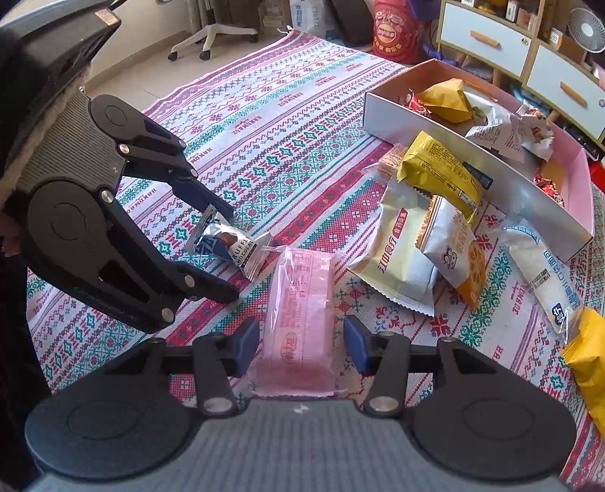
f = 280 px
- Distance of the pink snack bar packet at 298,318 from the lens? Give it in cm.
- approx. 13.2 cm
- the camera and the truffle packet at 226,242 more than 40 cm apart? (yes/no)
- no
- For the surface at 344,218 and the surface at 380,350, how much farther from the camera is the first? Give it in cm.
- approx. 12.2 cm
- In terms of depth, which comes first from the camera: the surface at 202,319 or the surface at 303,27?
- the surface at 202,319
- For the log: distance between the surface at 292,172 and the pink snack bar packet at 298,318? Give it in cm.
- approx. 15.3 cm
